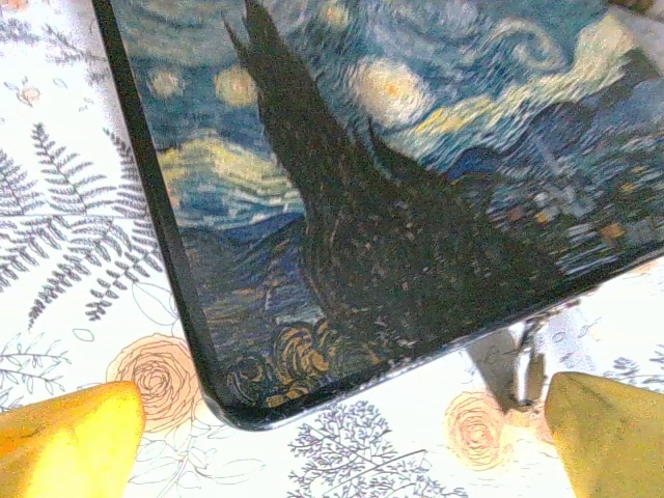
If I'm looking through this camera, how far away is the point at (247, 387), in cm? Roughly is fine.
Approximately 9cm
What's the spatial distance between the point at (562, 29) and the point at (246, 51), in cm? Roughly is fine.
Approximately 15cm
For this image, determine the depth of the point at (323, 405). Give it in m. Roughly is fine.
Approximately 0.10m
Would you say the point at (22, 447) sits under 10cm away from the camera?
Yes
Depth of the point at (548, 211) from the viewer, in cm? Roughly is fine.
Approximately 14cm
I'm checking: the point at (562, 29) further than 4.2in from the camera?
Yes
